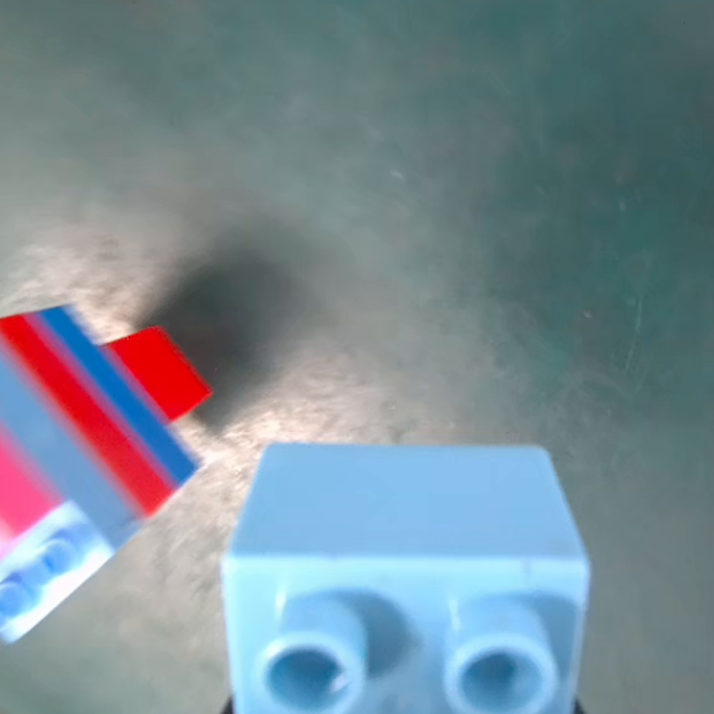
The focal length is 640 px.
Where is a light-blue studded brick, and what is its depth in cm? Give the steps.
Position in the image: (408, 565)
Opposite edges: (230, 651), (580, 653)
Size in the image = √((580 - 230)² + (653 - 651)²) = 350 px
Physical size ≈ 3.2 cm
Depth = focal length × physical size / size in the image = 640 × 3.2 / 350 = 5.9 cm
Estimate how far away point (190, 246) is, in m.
0.245
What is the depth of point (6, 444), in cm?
14.7
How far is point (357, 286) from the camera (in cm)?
24.2
